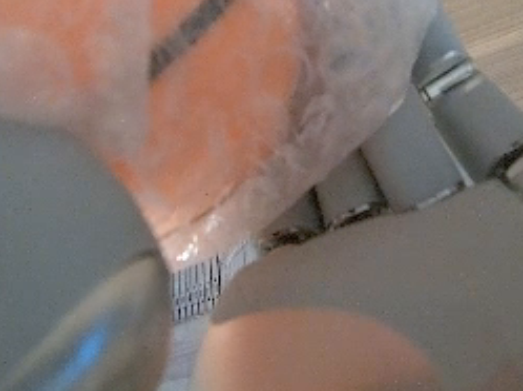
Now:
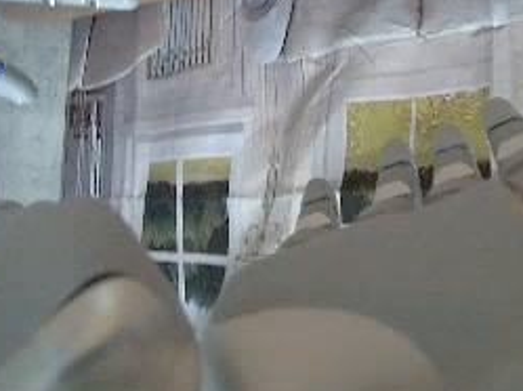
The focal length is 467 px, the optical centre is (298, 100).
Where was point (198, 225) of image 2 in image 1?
out of view
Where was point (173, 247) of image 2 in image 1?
out of view
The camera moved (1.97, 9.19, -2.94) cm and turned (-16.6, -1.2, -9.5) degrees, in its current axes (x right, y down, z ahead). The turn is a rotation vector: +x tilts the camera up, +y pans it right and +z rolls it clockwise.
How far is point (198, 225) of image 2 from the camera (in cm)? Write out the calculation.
Match in image 1: out of view, so can't triangulate
Depth: about 62.7 cm
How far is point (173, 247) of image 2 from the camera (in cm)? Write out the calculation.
Match in image 1: out of view, so can't triangulate
Depth: about 64.5 cm
